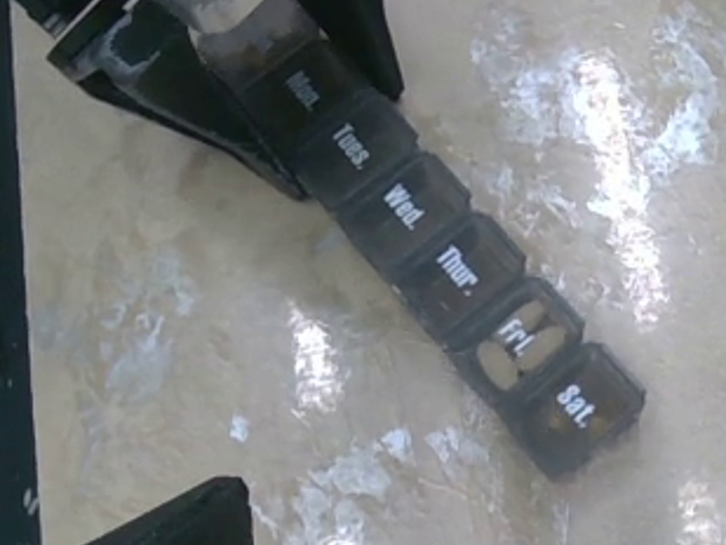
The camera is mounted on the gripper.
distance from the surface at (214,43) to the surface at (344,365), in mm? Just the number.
121

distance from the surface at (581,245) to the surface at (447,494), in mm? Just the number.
95

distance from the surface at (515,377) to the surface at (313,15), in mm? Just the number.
137

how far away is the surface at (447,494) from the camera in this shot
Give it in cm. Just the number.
29.2

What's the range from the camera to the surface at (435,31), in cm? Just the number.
35.3

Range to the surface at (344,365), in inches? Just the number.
12.4

